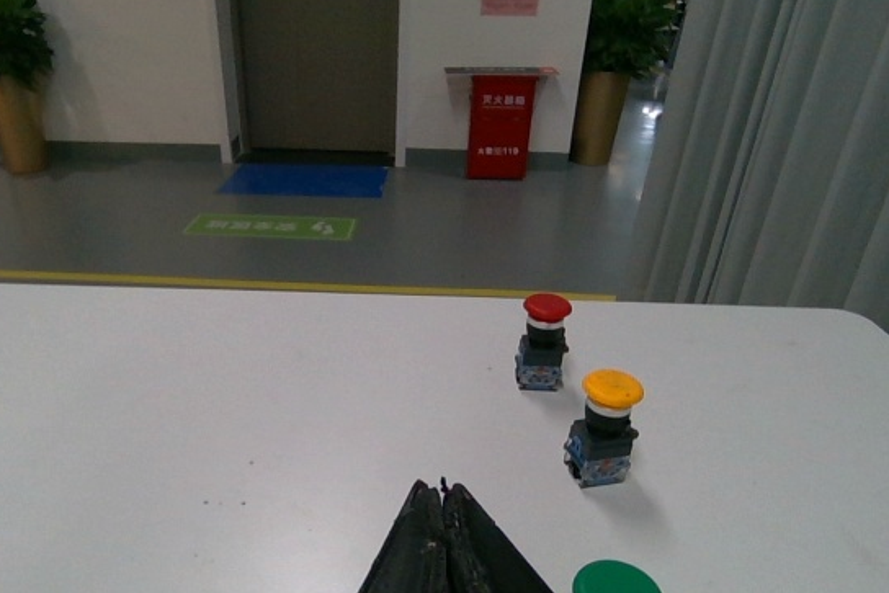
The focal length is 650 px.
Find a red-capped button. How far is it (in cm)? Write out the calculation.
Position in the image: (545, 307)
Edges: (525, 307), (571, 307)
Span in the image = 571 - 525 = 46 px
Physical span ≈ 3.7 cm
Distance from the camera = focal length · physical span / span in the image = 650 · 3.7 / 46 = 52.3 cm
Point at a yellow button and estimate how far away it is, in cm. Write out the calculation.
Position in the image: (618, 389)
Edges: (584, 389), (643, 389)
Span in the image = 643 - 584 = 59 px
Physical span ≈ 3.7 cm
Distance from the camera = focal length · physical span / span in the image = 650 · 3.7 / 59 = 40.8 cm
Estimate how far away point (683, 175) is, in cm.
134.9
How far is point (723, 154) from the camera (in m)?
1.219
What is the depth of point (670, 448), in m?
0.478
